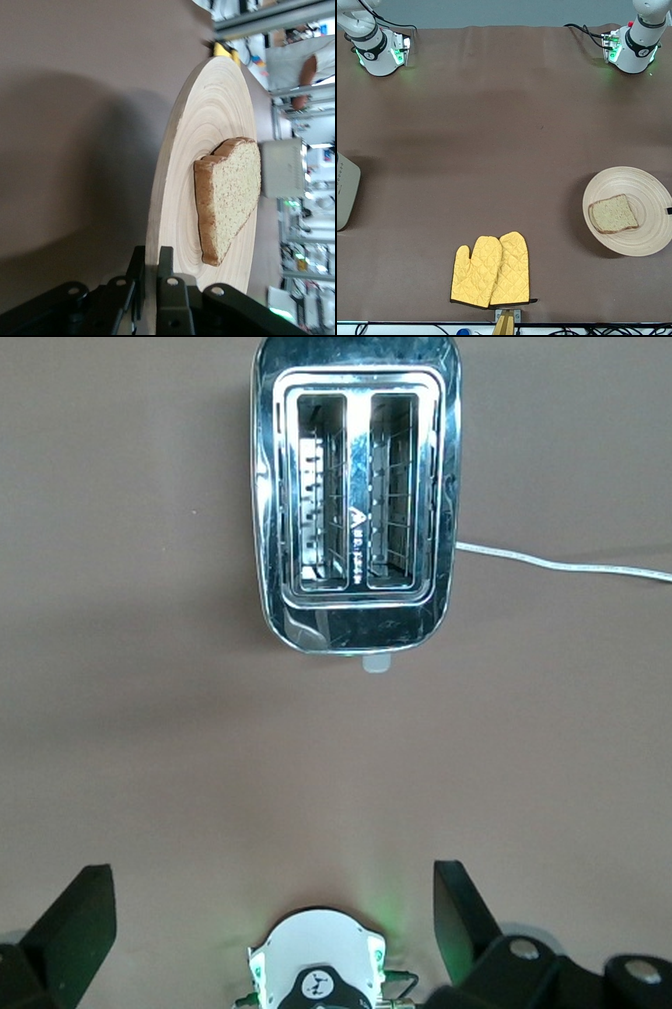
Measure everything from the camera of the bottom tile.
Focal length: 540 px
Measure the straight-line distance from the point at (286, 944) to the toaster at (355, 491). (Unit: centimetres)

57.5

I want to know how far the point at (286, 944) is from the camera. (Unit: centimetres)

69.5

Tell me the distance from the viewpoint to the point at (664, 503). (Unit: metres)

0.609

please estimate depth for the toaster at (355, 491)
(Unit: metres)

0.400

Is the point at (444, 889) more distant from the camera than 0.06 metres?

yes

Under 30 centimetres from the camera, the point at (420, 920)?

no

